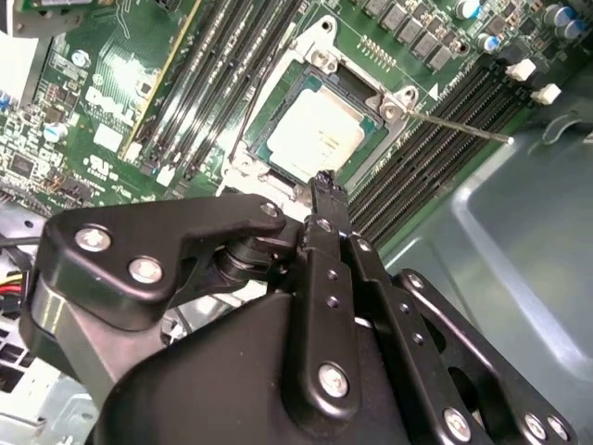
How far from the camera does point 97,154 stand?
0.691 ft

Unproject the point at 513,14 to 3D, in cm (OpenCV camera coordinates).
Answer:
(10.5, -9.9, 17.5)

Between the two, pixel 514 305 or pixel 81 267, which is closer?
pixel 81 267

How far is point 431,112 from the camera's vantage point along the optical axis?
0.651 ft

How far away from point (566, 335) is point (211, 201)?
13.7 cm

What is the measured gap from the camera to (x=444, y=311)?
0.111 metres

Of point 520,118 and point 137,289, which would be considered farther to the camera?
point 520,118

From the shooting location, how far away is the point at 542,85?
17.7 centimetres

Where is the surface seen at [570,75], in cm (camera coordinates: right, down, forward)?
(14.4, -7.6, 19.0)

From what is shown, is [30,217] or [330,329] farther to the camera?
[30,217]

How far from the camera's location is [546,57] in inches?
7.28

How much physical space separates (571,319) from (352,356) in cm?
11.5

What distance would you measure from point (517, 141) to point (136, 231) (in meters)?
0.211

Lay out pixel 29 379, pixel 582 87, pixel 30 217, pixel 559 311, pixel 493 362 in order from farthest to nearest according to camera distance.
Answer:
pixel 30 217
pixel 29 379
pixel 582 87
pixel 559 311
pixel 493 362

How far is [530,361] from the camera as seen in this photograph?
0.140m

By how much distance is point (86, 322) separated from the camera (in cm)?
6.5

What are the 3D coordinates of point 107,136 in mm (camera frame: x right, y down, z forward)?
(-106, -47, 205)

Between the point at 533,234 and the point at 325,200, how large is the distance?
10.3cm

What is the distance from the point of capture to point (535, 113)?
199 millimetres

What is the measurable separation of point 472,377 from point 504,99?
0.509 ft

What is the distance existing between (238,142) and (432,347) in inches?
6.07

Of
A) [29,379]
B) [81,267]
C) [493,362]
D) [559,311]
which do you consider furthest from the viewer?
[29,379]

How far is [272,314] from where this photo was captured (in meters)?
0.081
